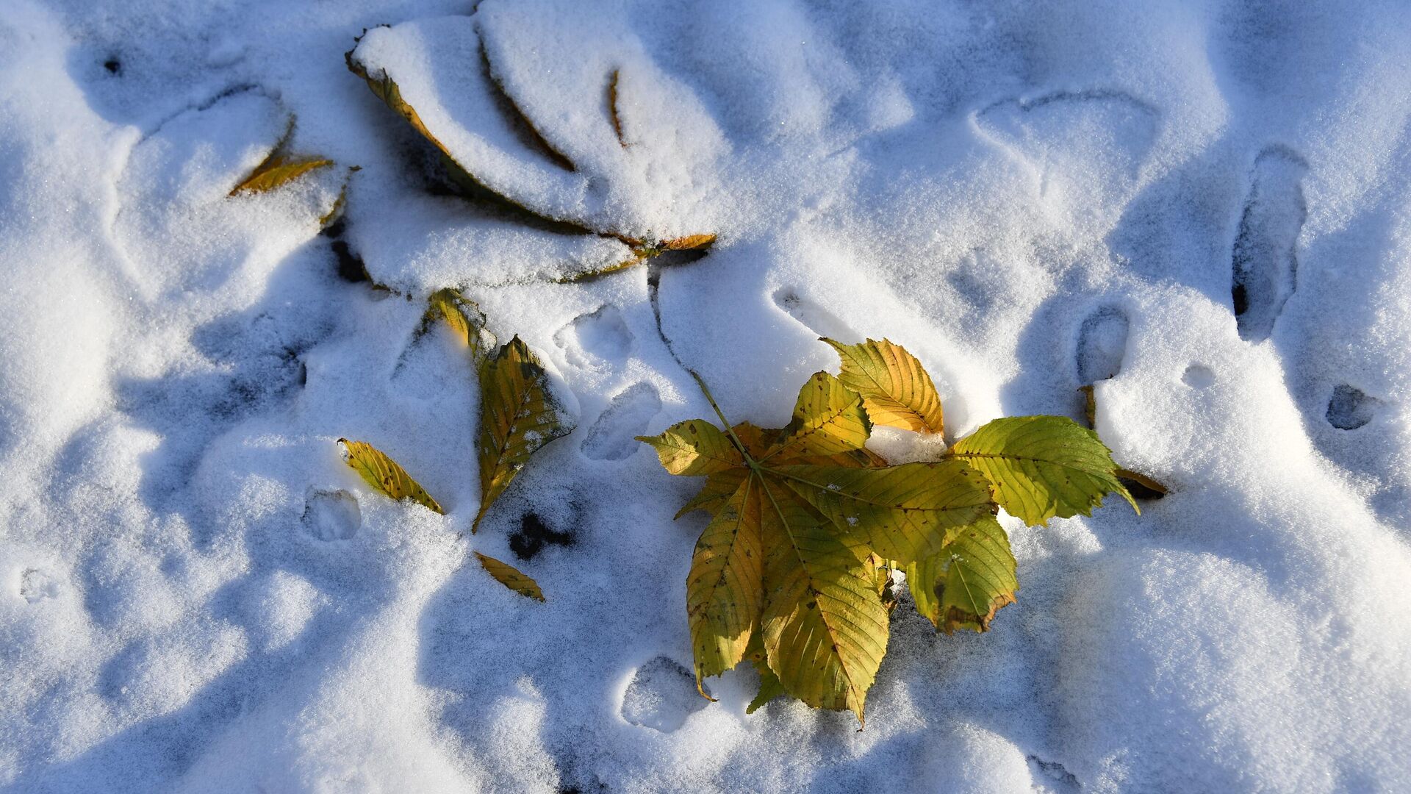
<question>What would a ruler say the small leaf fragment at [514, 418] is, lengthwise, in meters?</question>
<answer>About 0.098 meters.</answer>
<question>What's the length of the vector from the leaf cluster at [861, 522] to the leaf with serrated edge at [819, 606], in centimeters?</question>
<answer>About 4.4 centimeters.</answer>
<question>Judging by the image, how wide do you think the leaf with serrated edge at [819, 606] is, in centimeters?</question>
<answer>About 5.4 centimeters.</answer>
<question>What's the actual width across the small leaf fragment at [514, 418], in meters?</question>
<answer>About 0.048 meters.</answer>
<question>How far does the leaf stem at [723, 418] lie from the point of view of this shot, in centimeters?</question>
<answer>About 57.2 centimeters.</answer>
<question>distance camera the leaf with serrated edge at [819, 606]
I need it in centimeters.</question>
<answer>About 53.5 centimeters.</answer>
